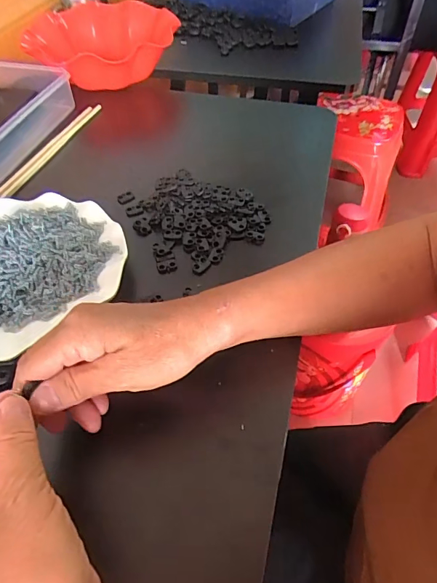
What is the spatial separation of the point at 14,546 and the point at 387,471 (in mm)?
279

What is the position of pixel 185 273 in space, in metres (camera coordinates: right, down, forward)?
(-0.030, -0.017, 0.388)

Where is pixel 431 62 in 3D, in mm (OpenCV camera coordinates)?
(875, -939, 1709)

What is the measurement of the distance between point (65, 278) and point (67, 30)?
1.858ft

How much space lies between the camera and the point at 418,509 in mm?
294

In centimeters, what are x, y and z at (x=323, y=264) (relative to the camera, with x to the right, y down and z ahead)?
(7.9, -2.1, 31.7)

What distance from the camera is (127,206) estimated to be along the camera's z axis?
0.456 metres

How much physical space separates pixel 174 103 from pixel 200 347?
0.476 m

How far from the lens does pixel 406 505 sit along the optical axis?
12.05 inches

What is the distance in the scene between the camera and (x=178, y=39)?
76.1 centimetres

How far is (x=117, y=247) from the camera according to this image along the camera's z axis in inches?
14.92

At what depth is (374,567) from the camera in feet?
1.002

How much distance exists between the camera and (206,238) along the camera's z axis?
409 millimetres

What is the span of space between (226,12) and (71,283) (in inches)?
27.19

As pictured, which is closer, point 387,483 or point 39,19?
point 387,483

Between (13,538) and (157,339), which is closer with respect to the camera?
(13,538)

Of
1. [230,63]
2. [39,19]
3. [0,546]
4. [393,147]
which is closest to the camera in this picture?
[0,546]

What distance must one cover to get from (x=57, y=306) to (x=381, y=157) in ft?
3.509

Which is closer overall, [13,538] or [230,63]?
[13,538]

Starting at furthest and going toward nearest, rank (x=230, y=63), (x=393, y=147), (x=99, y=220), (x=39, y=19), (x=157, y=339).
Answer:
(x=393, y=147) > (x=230, y=63) > (x=39, y=19) > (x=99, y=220) > (x=157, y=339)

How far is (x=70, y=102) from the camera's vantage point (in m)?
0.599

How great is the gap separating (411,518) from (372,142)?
1044mm

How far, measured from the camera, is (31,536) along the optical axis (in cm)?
18.2
